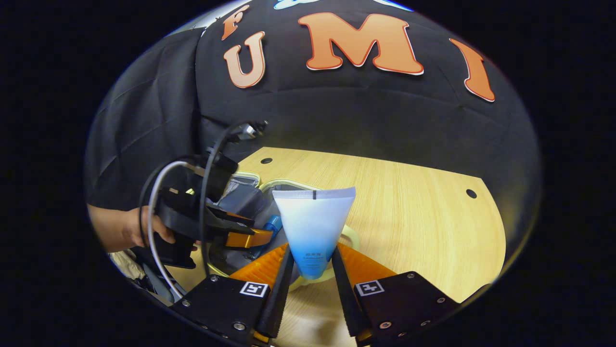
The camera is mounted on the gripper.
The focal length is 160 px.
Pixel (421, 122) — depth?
37.3 cm
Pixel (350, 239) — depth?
29.7 cm
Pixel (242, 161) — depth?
68.9 cm
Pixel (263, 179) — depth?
54.9 cm
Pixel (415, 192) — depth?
39.9 cm
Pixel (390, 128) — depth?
44.6 cm
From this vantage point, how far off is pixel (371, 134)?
49.5 cm
